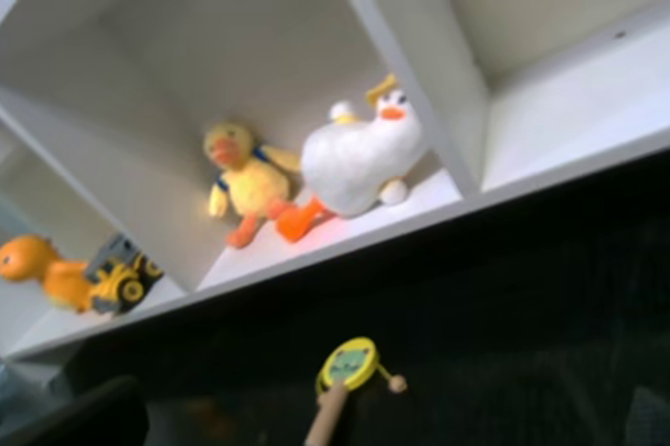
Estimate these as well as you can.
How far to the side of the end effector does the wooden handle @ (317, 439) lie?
From here, 3.3 cm to the left.

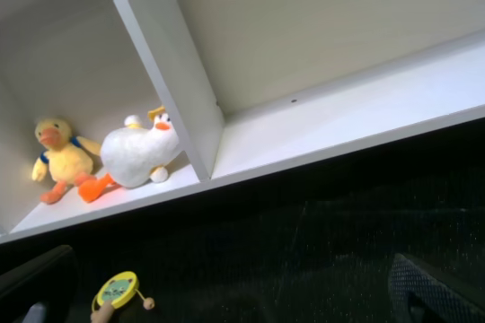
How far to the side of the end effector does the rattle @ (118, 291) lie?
From here, 11.9 cm to the left.

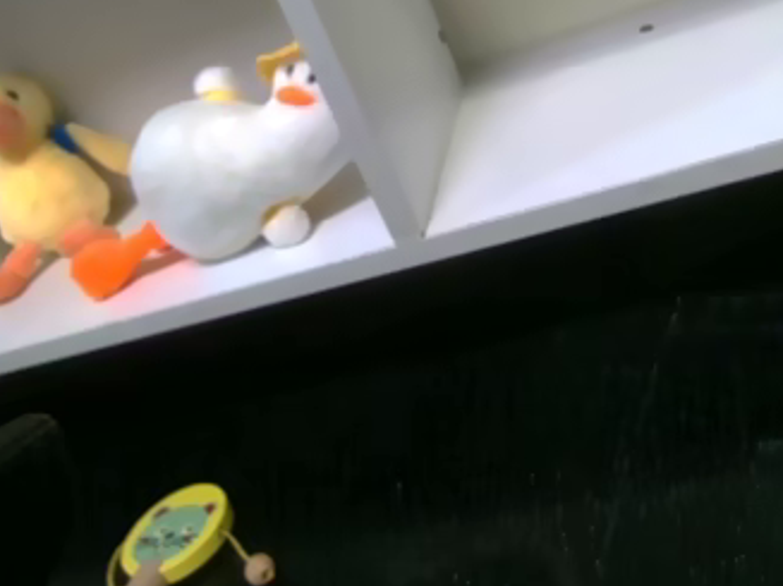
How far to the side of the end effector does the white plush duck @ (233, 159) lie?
From here, 9.8 cm to the left.

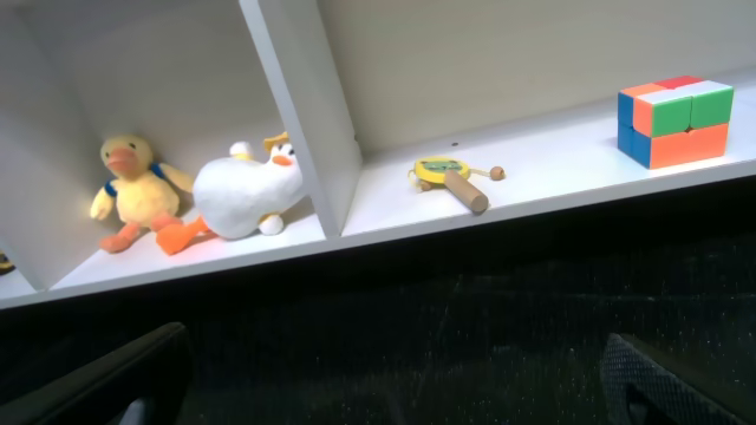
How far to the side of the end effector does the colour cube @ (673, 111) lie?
From here, 20.4 cm to the right.

